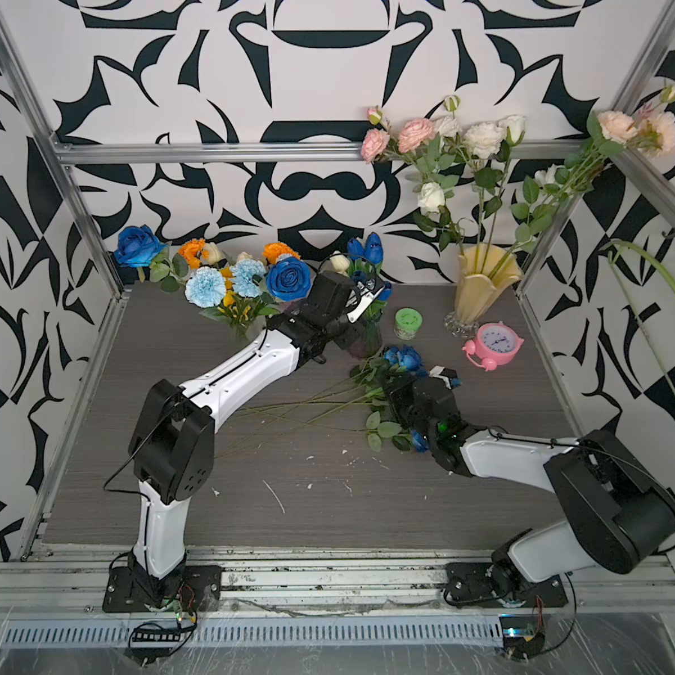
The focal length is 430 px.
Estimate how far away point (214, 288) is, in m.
0.738
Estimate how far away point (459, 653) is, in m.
0.698
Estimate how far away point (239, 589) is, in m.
0.762
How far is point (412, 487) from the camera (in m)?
0.878
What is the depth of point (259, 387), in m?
0.588
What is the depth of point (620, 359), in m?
0.902
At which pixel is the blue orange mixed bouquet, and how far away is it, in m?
(235, 286), 0.735 m
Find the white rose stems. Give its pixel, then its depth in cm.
(486, 143), 87.1 cm
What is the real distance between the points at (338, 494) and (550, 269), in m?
0.834
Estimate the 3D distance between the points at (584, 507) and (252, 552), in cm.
58.3
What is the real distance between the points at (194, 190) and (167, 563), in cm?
80.7
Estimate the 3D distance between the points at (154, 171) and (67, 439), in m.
0.652
